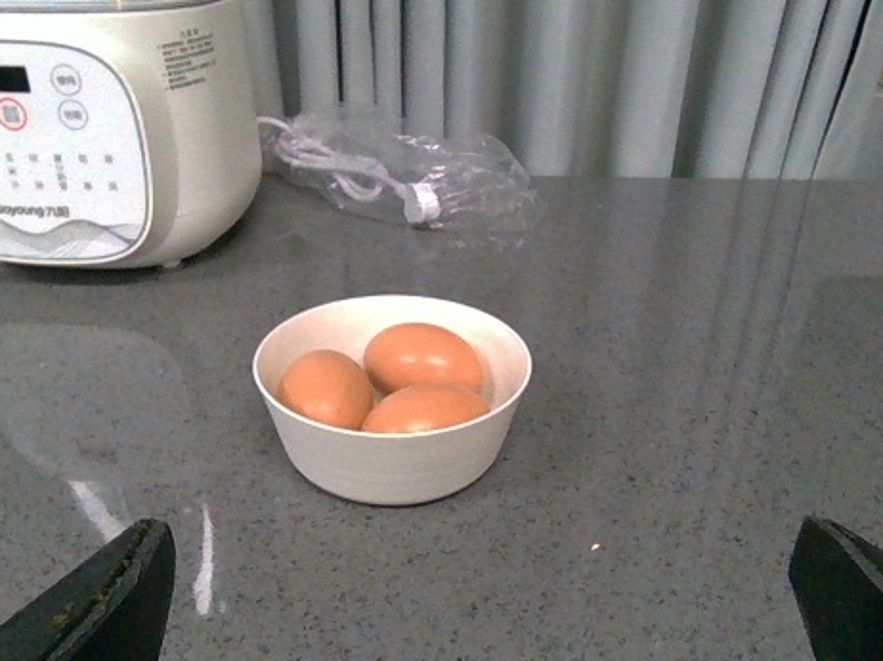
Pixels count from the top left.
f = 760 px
1. Distance between end-effector fingertips and the white bowl at [352, 465]?
197 millimetres
2. Should the jaws be shifted right to match up with the egg at [325, 388]? Write 1 for yes and 0 for no.
0
3. Please report the distance between the lens and the egg at [325, 388].
317 millimetres
